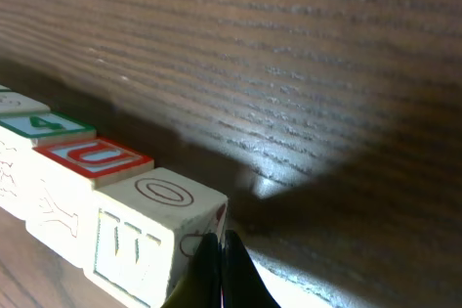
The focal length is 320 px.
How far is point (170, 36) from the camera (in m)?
0.103
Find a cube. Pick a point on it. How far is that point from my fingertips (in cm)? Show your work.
Where the fingertips would meet: at (214, 259), depth ≈ 9.5 cm
Cube: at (151, 217), depth ≈ 8.0 cm
Ahead = object depth − fingertip depth = 8.0 − 9.5 = -1.5 cm
Right of the fingertips ≈ -1.6 cm
Down from the fingertips ≈ -1.6 cm
Distance = √(ahead² + right² + down²) = √((-1.5)² + (-1.6)² + (-1.6)²) = 2.7 cm
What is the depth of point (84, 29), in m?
0.121
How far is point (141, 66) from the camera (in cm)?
11.1
